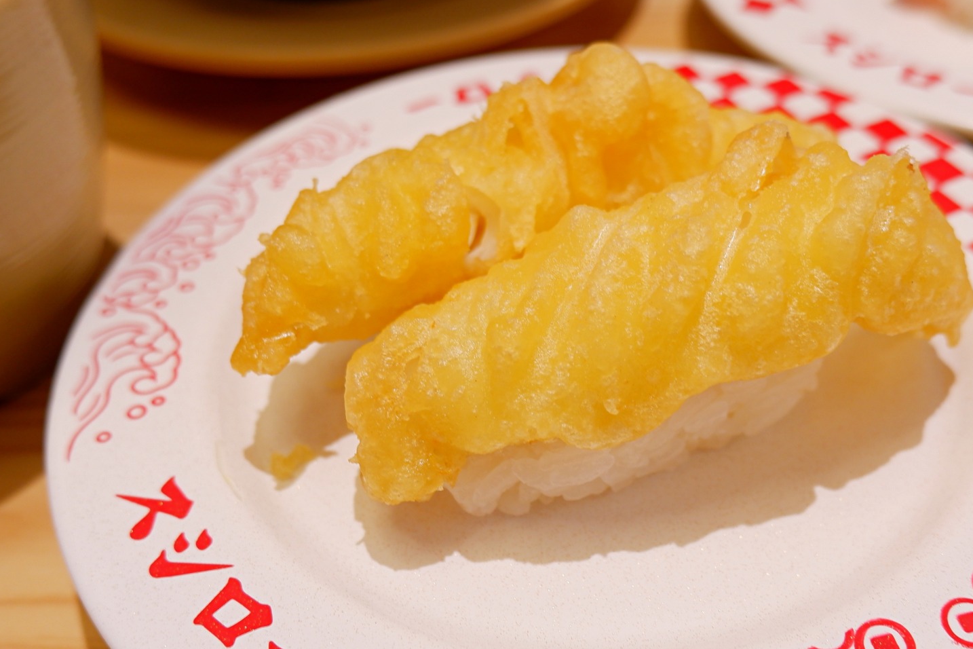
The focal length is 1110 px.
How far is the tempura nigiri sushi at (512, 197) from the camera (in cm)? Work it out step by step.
Edge pixels: (235, 369), (748, 122)
Real span: about 8.3 cm
Span in pixels = sqrt((748 - 235)^2 + (369 - 122)^2) = 569 px
Depth = focal length * real span / span in pixels = 1110 * 8.3 / 569 = 16.2 cm
